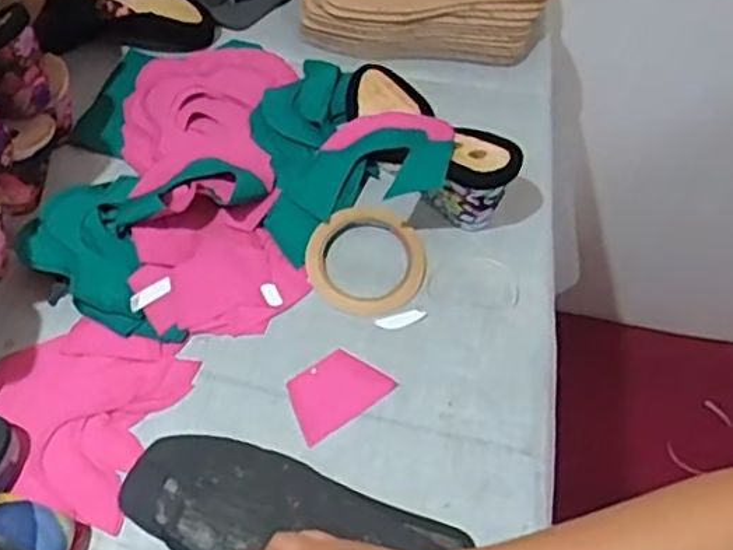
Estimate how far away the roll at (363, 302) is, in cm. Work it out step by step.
Edge pixels: (304, 262), (427, 262)
Physical span ≈ 10.6 cm
Span in the image = 427 − 304 = 123 px
Focal length ≈ 790 px
Depth = focal length × physical span / span in the image = 790 × 10.6 / 123 = 68.1 cm
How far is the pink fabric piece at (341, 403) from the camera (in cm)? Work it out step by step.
Edge pixels: (305, 442), (396, 381)
Physical span ≈ 8.5 cm
Span in the image = √((396 − 305)² + (442 − 381)²) = 110 px
Depth = focal length × physical span / span in the image = 790 × 8.5 / 110 = 61.0 cm
